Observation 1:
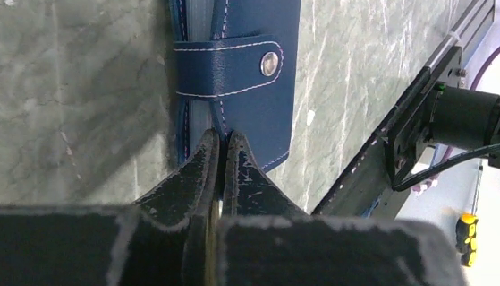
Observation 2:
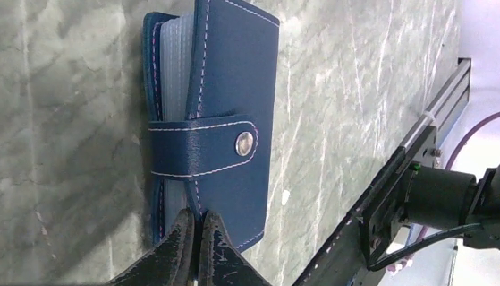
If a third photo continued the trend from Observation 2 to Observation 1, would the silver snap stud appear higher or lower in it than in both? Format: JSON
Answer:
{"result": "higher"}
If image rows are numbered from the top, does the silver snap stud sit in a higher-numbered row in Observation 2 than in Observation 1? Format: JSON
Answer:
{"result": "yes"}
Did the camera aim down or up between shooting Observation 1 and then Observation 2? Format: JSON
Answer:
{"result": "up"}
